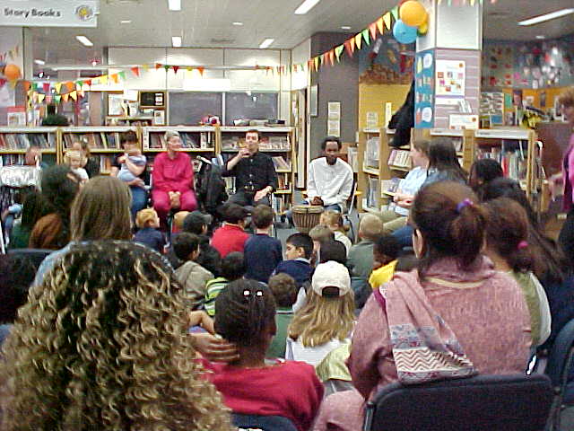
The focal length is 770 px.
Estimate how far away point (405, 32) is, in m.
8.75
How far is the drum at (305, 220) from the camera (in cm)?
761.7
